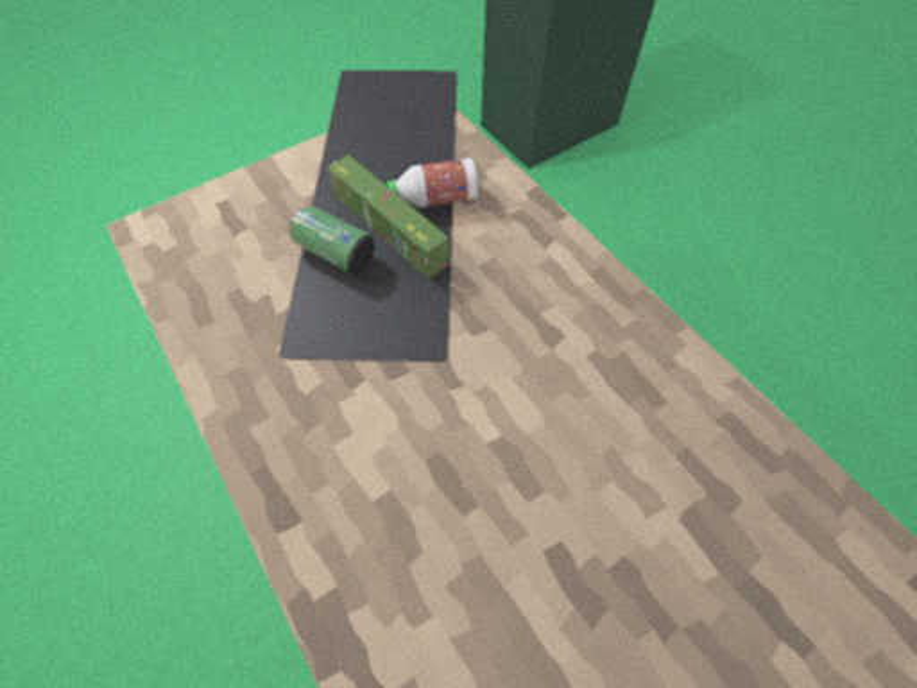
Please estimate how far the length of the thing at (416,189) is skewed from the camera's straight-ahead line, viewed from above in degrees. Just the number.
78
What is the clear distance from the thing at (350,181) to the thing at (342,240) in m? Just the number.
0.029
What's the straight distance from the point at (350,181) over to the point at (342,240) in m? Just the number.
0.124
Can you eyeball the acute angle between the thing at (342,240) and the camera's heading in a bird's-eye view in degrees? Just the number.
58
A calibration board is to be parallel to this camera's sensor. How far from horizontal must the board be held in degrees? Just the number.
30
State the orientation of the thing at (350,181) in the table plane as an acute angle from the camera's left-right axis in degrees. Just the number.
47
